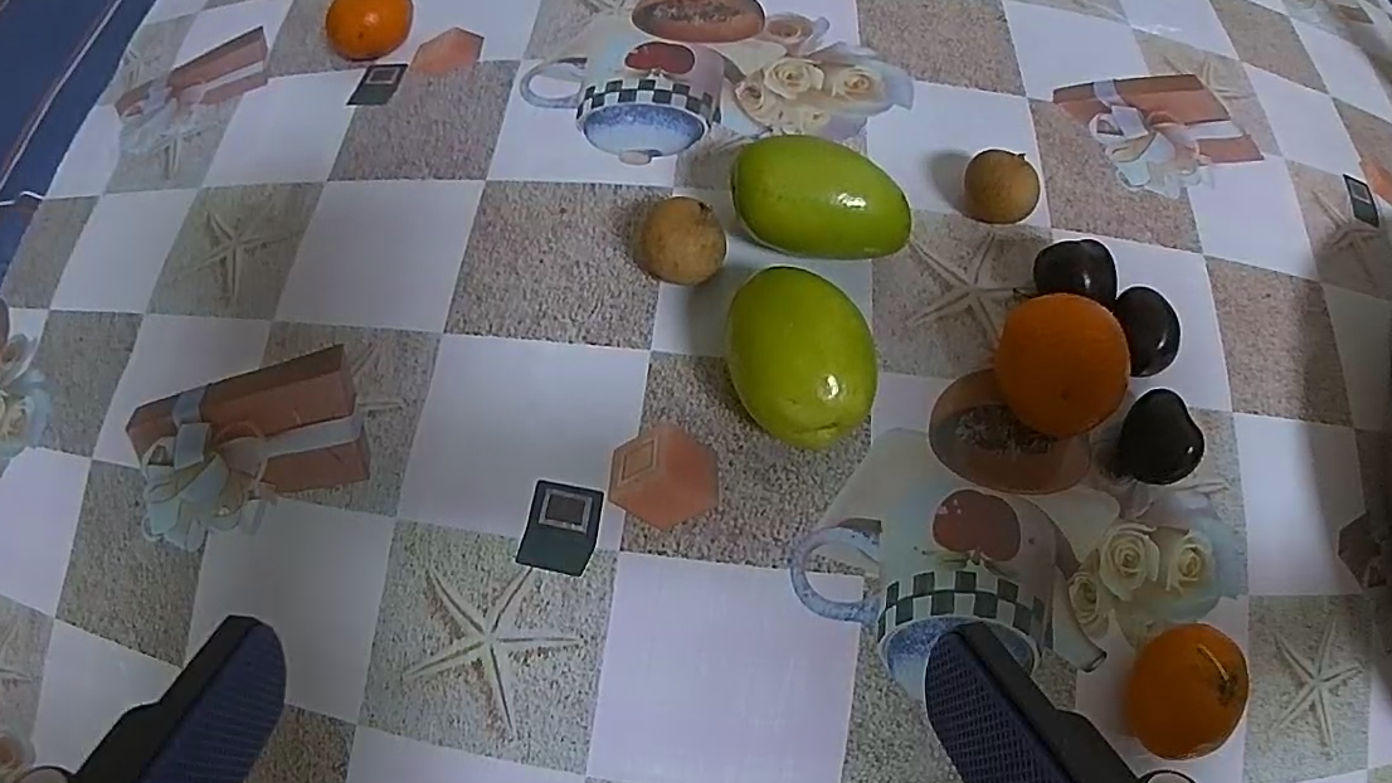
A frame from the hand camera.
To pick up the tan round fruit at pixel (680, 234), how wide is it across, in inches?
1.0 inches
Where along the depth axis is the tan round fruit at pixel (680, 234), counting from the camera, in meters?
0.222 meters
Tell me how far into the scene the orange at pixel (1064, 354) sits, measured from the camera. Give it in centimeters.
18.1 centimeters
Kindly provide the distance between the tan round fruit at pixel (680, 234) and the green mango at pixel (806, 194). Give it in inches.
1.5 inches
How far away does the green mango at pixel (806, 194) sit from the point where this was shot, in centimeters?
21.2 centimeters
